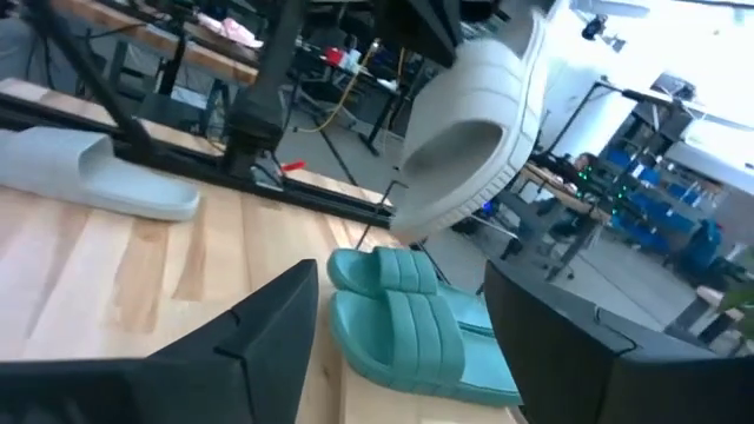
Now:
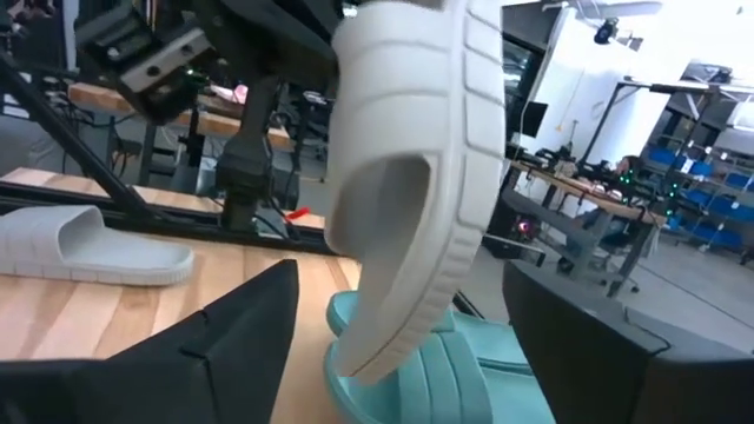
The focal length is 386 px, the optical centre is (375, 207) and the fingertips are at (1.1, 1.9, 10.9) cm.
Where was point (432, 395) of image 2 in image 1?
[420, 349]
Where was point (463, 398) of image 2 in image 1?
[444, 352]
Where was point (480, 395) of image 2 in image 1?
[457, 350]
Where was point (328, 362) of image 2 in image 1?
[332, 307]
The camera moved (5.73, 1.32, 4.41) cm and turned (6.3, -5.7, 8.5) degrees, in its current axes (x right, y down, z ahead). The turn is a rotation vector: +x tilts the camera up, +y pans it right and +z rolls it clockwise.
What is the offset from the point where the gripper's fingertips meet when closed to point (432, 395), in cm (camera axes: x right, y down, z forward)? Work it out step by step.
In image 1: (420, 349)
Lens distortion: small
Without the rotation = (420, 349) rotated by (-6.3, 5.7, -8.5) degrees = (488, 391)
Shift in x = 488 - 432 = 56 px
Pixels from centre = 488 - 375 = 113 px
Depth = (focal length * move right - pixels from centre * move ahead) / shift = (386 * 5.73 - 113 * 4.41) / 56 = (2211.78 - 498.33) / 56 = 1713.45 / 56 = 30.6 cm
Right of the camera = (x - centre x) * depth / focal length = (432 - 375) * 30.6 / 386 = 4.5 cm
Down from the camera = (y - centre y) * depth / focal length = (395 - 207) * 30.6 / 386 = 14.9 cm
From the fingertips = (right, down, depth) - fingertips = (4.5, 14.9, 30.6) - (1.1, 1.9, 10.9) = (3.4, 13.0, 19.7) cm
Would closing now pinch that exact spot? no
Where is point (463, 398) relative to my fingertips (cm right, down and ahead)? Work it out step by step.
In image 1: (444, 352)
Lens distortion: small
Without the rotation = (444, 352) rotated by (-6.3, 5.7, -8.5) degrees = (515, 391)
Shift in x = 515 - 463 = 52 px
Pixels from centre = 515 - 375 = 140 px
Depth = (focal length * move right - pixels from centre * move ahead) / shift = (386 * 5.73 - 140 * 4.41) / 52 = (2211.78 - 617.4) / 52 = 1594.38 / 52 = 30.7 cm
Right of the camera ~ 7.1 cm
Down from the camera ~ 15.3 cm
From the fingertips = (right, down, depth) - fingertips = (7.1, 15.3, 30.7) - (1.1, 1.9, 10.9) = (6.0, 13.4, 19.8) cm
Would closing now pinch that exact spot? no
